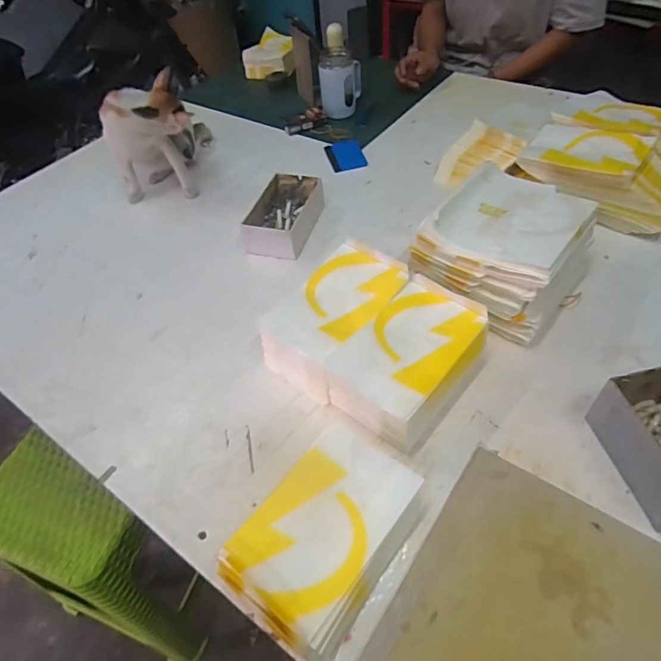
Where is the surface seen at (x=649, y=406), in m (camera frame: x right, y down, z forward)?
(0.366, 0.087, 0.535)

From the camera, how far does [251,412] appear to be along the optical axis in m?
0.600

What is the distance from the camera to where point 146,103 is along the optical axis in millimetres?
787

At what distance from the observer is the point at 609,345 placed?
2.030 feet

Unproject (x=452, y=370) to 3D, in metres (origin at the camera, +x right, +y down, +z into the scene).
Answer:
(0.140, 0.046, 0.533)

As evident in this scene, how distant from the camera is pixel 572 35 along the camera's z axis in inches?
45.62

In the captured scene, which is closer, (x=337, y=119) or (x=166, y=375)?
(x=166, y=375)

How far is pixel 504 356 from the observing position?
2.027 ft

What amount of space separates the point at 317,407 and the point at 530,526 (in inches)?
10.63

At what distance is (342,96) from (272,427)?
2.613 ft

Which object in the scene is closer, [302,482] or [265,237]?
[302,482]

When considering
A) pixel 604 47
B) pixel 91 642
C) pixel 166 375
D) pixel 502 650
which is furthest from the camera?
pixel 604 47

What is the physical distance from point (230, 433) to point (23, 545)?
43.2cm

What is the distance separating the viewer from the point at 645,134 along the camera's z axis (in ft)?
2.410

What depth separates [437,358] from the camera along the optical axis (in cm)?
53.2

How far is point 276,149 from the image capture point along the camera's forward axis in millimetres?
1008

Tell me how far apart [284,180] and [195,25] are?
6.876 feet

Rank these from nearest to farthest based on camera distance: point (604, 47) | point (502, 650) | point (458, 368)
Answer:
point (502, 650) → point (458, 368) → point (604, 47)

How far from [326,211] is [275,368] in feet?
1.176

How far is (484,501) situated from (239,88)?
47.27 inches

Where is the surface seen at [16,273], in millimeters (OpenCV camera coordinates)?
(-543, -98, 806)

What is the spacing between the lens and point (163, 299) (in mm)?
750

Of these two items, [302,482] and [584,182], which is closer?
[302,482]
